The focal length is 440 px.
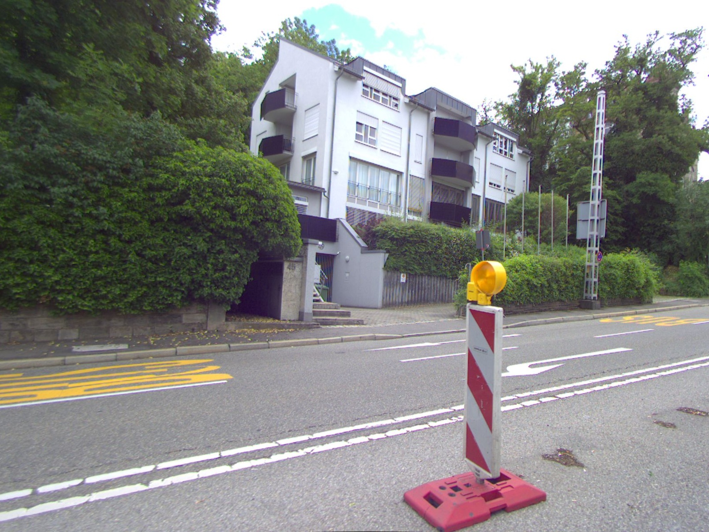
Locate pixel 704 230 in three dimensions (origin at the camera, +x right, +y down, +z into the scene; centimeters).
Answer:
(2518, -243, 3053)

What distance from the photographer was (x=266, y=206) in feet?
32.9

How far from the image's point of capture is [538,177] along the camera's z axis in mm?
41546

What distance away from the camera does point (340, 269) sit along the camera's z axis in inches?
895

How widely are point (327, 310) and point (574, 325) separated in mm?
7305

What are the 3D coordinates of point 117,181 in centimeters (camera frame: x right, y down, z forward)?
(-480, -164, 904)

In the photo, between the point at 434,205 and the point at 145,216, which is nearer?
the point at 145,216

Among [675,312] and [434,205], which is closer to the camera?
[675,312]

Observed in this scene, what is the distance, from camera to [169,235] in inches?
378

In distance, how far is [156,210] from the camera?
9.45m

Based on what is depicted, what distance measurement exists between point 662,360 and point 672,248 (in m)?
32.5

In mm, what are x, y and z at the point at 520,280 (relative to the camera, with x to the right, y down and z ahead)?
(6302, 522, 16333)

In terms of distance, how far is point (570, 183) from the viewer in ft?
118

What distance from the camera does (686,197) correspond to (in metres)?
30.9

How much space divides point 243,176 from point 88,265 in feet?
11.6

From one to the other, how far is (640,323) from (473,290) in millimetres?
5139

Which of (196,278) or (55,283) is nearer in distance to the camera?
(55,283)

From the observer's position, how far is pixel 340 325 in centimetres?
1168

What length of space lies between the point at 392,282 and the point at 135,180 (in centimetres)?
1352

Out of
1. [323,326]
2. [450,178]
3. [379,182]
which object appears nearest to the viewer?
[323,326]

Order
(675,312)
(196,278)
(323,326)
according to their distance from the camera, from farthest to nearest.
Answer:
(675,312) → (323,326) → (196,278)

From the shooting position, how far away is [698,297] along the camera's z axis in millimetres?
24988

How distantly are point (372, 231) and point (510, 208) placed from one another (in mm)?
11617
